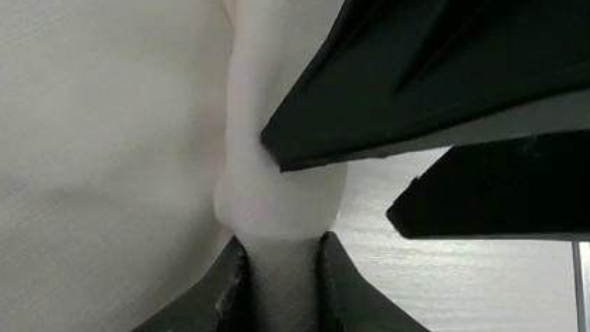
Prompt: Would moving the gripper 0.7 inches in its pointing direction leave it still before the cloth at (73, 21)?
[a] Yes
[b] No
Response: [a] Yes

Prompt: Right or left: which way to slide the gripper toward the cloth at (73, 21)?
[a] right
[b] left
Response: [b] left

